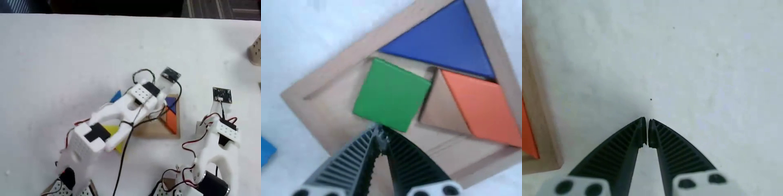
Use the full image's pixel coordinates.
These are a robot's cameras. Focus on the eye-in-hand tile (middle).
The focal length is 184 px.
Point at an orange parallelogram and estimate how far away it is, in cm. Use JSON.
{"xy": [483, 108], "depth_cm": 11.0}
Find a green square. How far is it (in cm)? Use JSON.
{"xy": [391, 94], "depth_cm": 10.8}
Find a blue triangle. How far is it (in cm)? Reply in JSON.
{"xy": [444, 40], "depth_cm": 9.9}
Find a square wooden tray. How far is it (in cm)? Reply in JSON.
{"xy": [322, 78], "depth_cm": 10.9}
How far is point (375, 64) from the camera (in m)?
0.103
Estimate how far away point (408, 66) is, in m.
0.111
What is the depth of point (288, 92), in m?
0.112
